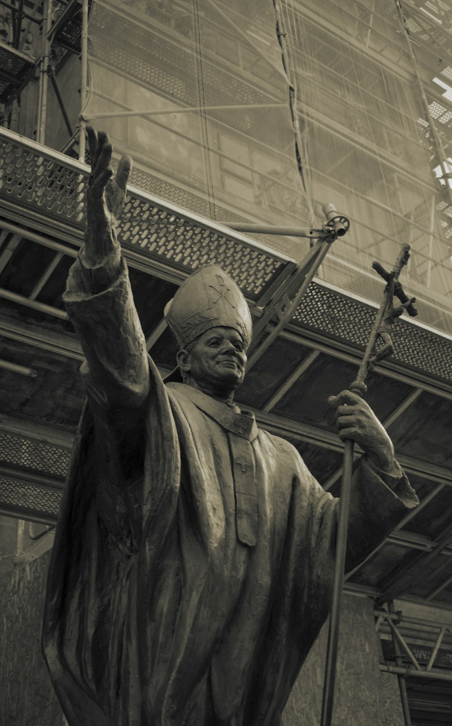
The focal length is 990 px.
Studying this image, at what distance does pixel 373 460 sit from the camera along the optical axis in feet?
11.5

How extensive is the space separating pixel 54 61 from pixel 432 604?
7.32 metres

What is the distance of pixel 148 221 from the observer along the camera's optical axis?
7156 millimetres

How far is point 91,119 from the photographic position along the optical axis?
8.15m

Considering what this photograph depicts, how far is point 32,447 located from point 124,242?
69.3 inches

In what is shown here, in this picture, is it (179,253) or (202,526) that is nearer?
(202,526)

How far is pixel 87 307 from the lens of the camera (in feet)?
10.0

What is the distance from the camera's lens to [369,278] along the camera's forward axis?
30.9 feet

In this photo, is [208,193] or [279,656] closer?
[279,656]

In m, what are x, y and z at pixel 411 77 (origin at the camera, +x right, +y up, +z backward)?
(2.34, 3.60, -12.40)

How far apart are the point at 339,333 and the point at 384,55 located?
557cm

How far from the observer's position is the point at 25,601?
6.18 metres

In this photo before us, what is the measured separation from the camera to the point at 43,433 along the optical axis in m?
7.62

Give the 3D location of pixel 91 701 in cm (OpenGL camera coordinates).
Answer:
(-44, -110, -321)

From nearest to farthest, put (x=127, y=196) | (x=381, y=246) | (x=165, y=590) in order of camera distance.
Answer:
(x=165, y=590) → (x=127, y=196) → (x=381, y=246)

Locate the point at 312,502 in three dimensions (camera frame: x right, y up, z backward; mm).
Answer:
(315, -513, -3609)

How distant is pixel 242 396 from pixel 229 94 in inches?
129

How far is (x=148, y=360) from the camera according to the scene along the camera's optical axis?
326 centimetres

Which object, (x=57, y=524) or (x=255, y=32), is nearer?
(x=57, y=524)

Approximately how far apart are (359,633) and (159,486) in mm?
6096

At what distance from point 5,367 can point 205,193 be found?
2.66m

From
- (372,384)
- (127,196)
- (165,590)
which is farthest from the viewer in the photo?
(372,384)

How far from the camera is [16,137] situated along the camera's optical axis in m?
6.62
